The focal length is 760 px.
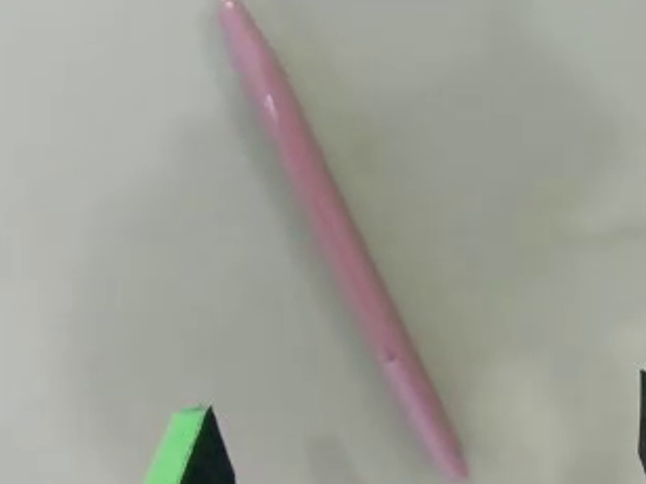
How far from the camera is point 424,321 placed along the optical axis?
0.199 metres

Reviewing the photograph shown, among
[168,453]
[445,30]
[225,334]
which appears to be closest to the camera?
[168,453]

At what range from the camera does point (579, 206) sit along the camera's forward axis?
0.189m

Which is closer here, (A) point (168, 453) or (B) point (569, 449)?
(A) point (168, 453)

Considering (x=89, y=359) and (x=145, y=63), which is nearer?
(x=145, y=63)

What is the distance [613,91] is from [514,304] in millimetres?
62

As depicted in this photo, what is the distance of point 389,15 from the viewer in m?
0.176

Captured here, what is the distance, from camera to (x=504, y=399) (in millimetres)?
206

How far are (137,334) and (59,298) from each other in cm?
2.3

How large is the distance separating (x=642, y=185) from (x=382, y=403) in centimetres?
9.2

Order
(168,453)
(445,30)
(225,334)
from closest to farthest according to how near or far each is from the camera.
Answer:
1. (168,453)
2. (445,30)
3. (225,334)

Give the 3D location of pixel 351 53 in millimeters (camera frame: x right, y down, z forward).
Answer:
(6, -45, 179)

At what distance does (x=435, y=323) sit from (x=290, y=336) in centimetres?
3.8

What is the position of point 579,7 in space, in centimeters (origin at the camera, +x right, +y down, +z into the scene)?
(6.3, -5.8, 17.4)

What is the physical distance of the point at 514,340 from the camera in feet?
0.658

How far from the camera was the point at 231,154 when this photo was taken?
0.187 m

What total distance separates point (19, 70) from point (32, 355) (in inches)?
3.09

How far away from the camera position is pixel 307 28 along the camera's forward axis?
177 millimetres

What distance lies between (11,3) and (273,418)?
13.0 cm

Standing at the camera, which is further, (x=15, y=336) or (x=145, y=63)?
(x=15, y=336)

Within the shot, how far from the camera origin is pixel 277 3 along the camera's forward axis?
17.6cm

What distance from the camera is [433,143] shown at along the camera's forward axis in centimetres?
18.5

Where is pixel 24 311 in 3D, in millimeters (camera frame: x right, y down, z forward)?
(-83, 20, 201)
